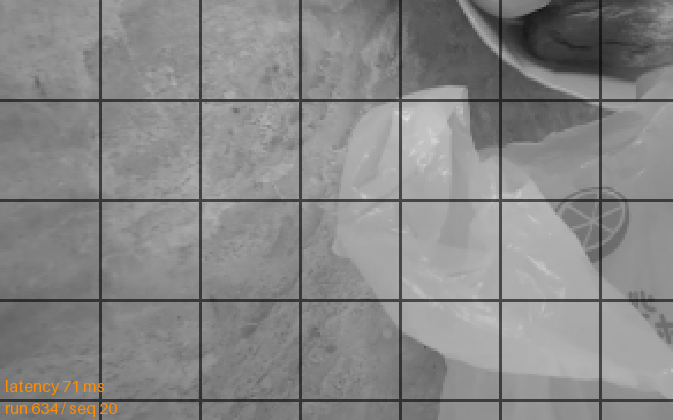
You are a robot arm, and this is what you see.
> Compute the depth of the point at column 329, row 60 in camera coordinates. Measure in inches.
9 in.
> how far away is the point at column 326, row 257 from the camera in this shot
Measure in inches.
10 in.
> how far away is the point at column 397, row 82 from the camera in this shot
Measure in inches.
10 in.
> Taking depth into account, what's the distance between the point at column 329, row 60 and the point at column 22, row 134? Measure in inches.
6 in.
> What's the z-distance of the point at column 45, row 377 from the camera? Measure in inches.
9 in.
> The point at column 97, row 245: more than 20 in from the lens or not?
No.
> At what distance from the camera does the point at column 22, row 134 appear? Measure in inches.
8 in.
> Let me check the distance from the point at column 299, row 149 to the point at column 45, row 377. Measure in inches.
6 in.
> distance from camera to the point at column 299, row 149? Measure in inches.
10 in.
